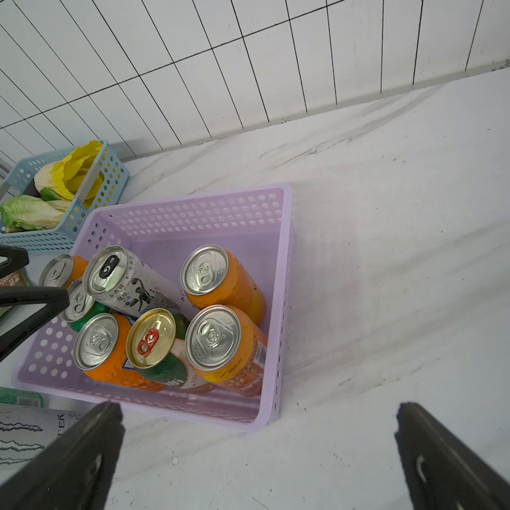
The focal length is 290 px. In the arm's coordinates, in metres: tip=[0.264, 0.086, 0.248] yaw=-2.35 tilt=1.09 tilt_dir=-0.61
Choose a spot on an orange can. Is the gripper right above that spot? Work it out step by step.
Orange can: pixel (217, 282)
Where the gripper would land: (335, 448)
Gap right in the picture ≈ -0.083 m
Gap up in the picture ≈ 0.126 m
Picture right, in the arm's axes = (cos(yaw), sin(yaw)) = (cos(-2.35), sin(-2.35)) = (-0.703, -0.711)
Picture up, in the arm's axes = (-sin(yaw), cos(yaw)) = (0.711, -0.703)
Move = gap right · picture right + gap up · picture up = -0.083 · (-0.703, -0.711) + 0.126 · (0.711, -0.703) = (0.148, -0.030) m
New position = tip + move = (0.264, 0.086) + (0.148, -0.030) = (0.412, 0.056) m
Length of the move = √(0.148² + (-0.030)²) = 0.151 m
Lined up (within 0.02 m)? 0.151 ≥ 0.02, so no
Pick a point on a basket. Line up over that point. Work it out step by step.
Basket: pixel (242, 220)
Where the gripper would land: (335, 448)
Gap right in the picture ≈ -0.092 m
Gap up in the picture ≈ 0.266 m
Picture right, in the arm's axes = (cos(yaw), sin(yaw)) = (cos(-2.35), sin(-2.35)) = (-0.703, -0.711)
Picture up, in the arm's axes = (-sin(yaw), cos(yaw)) = (0.711, -0.703)
Move = gap right · picture right + gap up · picture up = -0.092 · (-0.703, -0.711) + 0.266 · (0.711, -0.703) = (0.254, -0.122) m
New position = tip + move = (0.264, 0.086) + (0.254, -0.122) = (0.518, -0.036) m
Length of the move = √(0.254² + (-0.122)²) = 0.282 m
Lined up before moving (within 0.02 m)? 0.282 ≥ 0.02, so no
